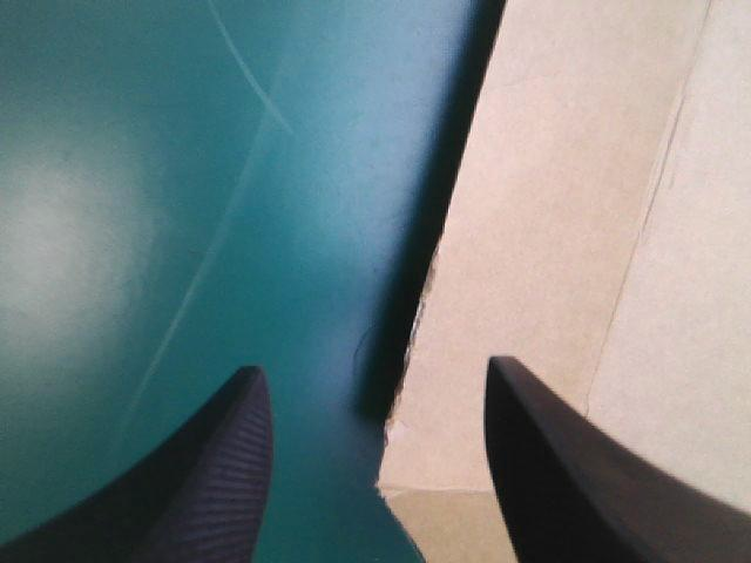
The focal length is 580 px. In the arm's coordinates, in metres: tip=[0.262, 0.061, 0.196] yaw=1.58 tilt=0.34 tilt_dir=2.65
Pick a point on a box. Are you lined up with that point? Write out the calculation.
Box: at (552, 270)
Spot straight below the gripper: (325, 308)
Error right in the image: about 0.098 m
Error up in the image: about 0.012 m
Image right, in the arm's axes = (cos(yaw), sin(yaw)) = (cos(1.58), sin(1.58)) = (-0.009, 1.000)
Image up, in the arm's axes = (-sin(yaw), cos(yaw)) = (-1.000, -0.009)
Move = error right * image right + error up * image up = 0.098 * (-0.009, 1.000) + 0.012 * (-1.000, -0.009) = (-0.013, 0.098) m
New position = tip + move = (0.262, 0.061) + (-0.013, 0.098) = (0.249, 0.159) m
Length of the move = sqrt((-0.013)^2 + 0.098^2) = 0.099 m
Lined up (within 0.02 m)? 0.099 >= 0.02, so no
